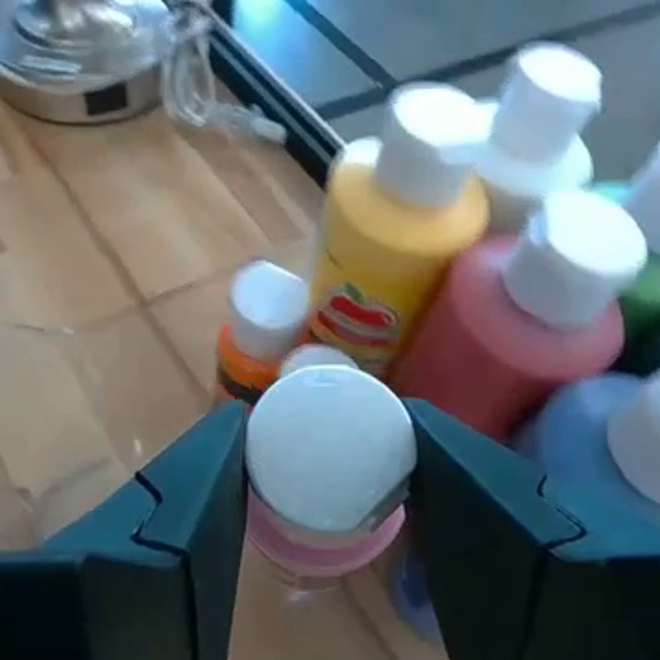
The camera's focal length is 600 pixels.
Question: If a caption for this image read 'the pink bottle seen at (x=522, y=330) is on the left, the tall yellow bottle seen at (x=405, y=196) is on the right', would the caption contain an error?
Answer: yes

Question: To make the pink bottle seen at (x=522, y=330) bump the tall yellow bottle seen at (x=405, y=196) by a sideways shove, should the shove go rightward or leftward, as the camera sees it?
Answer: leftward

